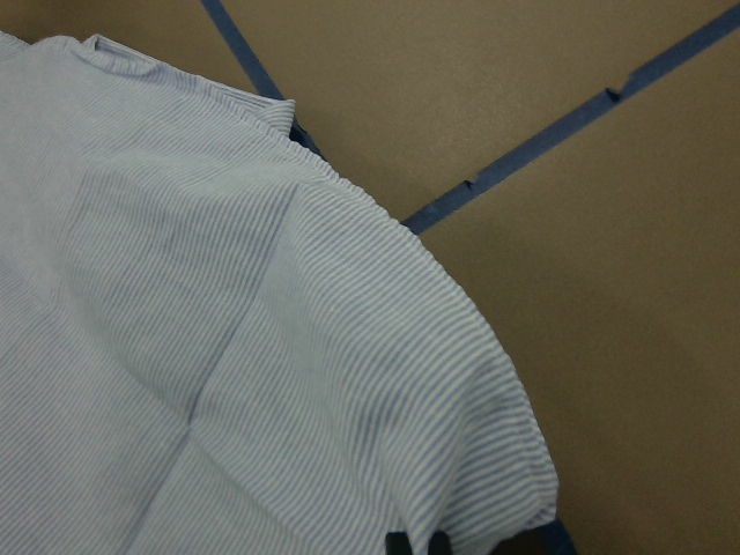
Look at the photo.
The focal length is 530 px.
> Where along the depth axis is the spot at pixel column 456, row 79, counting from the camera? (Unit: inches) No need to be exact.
Approximately 10 in.
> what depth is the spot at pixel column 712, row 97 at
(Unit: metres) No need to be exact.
Its depth is about 0.22 m.
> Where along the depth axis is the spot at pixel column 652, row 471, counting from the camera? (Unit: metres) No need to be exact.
It's 0.19 m away.
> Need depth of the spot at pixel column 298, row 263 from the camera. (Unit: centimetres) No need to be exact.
It's about 19 cm away.
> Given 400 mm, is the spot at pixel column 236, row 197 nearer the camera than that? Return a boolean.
True
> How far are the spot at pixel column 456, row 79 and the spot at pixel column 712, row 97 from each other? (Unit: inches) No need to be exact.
Roughly 4 in in a straight line.
